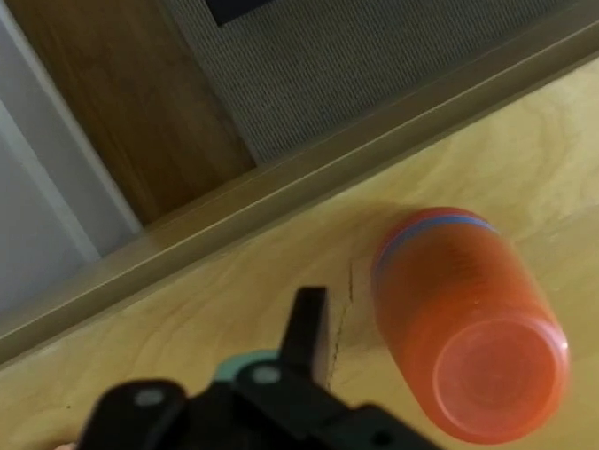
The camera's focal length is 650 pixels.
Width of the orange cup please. 62 mm
